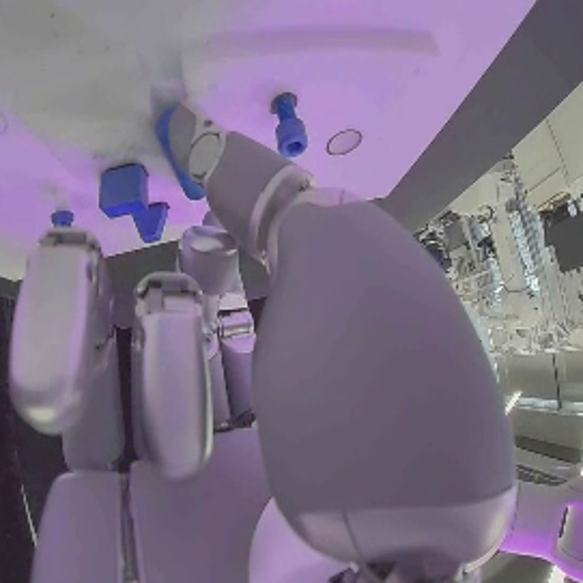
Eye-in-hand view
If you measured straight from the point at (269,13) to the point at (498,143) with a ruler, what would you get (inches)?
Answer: Estimated: 9.7 inches.
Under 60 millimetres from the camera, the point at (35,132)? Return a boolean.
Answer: False
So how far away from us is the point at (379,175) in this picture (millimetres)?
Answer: Its depth is about 214 millimetres.
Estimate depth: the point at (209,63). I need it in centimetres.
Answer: The point at (209,63) sits about 8.9 centimetres away.
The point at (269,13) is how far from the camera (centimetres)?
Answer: Approximately 7.9 centimetres.
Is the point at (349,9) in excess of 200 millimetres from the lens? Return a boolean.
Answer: False
